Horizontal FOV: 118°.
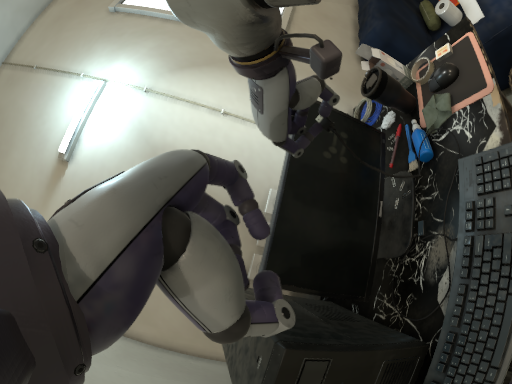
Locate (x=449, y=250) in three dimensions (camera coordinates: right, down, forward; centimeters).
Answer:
(38.2, 11.5, 37.6)

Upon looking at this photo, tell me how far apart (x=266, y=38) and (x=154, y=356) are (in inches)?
31.02

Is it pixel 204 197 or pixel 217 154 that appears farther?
pixel 217 154

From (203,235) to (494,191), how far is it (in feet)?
1.566

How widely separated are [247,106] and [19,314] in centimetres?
90.5

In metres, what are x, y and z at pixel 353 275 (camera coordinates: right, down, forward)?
(0.217, 0.186, 0.503)

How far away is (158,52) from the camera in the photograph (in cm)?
82.6

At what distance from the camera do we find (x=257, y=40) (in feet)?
0.580

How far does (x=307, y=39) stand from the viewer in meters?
1.015

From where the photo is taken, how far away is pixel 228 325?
0.092 metres

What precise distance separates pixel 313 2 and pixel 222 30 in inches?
2.90

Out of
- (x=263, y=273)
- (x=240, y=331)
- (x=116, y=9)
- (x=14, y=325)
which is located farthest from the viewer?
(x=116, y=9)

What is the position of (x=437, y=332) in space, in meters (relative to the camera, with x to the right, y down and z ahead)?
(0.344, 0.267, 0.328)

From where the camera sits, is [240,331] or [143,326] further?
[143,326]

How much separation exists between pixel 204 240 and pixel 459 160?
530 mm

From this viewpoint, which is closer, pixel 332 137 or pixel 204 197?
pixel 204 197

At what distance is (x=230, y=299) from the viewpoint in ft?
0.293

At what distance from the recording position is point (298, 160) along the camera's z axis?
1.748 feet

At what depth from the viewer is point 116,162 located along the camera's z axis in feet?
2.367

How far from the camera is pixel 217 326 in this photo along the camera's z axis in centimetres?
9.1

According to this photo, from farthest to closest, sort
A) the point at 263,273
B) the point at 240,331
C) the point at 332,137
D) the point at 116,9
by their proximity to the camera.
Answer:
1. the point at 116,9
2. the point at 332,137
3. the point at 263,273
4. the point at 240,331

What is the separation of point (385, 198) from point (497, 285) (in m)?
0.406

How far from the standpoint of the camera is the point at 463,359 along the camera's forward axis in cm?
23.1
